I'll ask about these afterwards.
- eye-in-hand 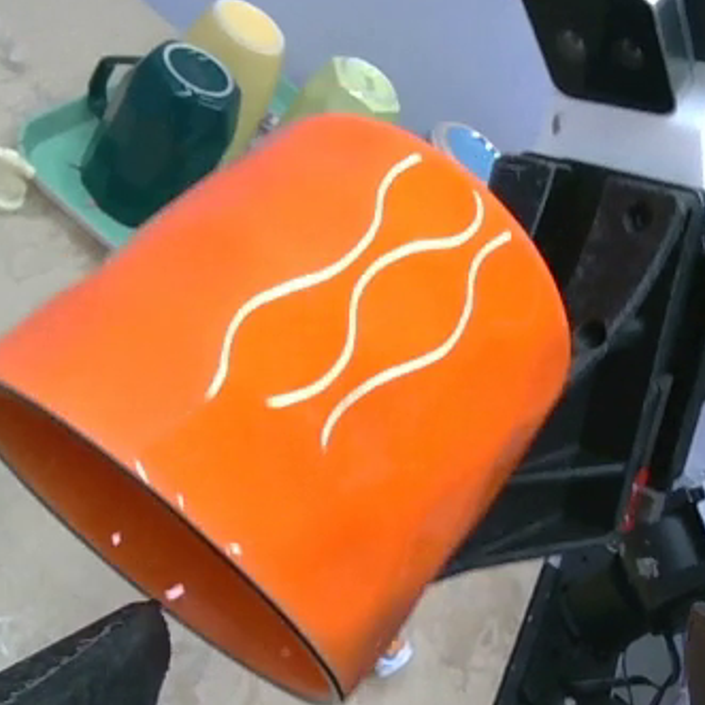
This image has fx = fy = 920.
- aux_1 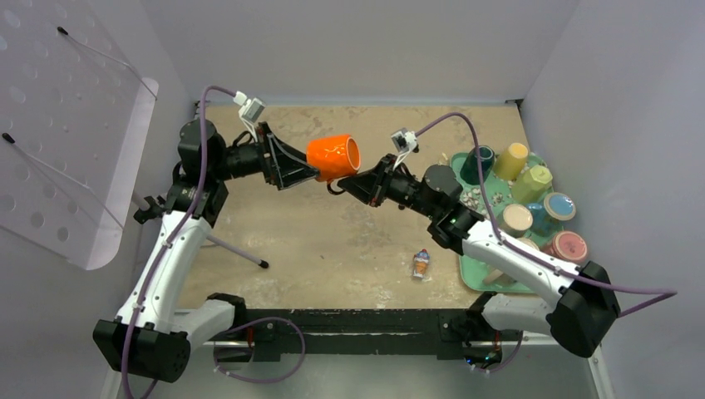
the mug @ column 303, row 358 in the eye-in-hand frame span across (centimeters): 10.1
